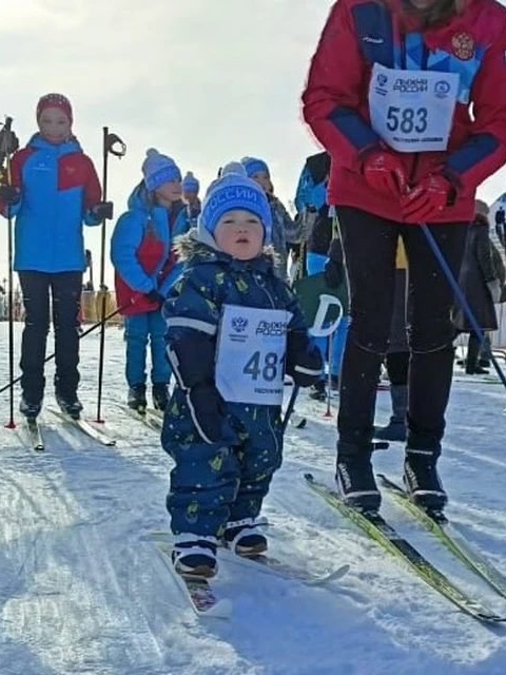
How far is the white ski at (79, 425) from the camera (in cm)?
464.1
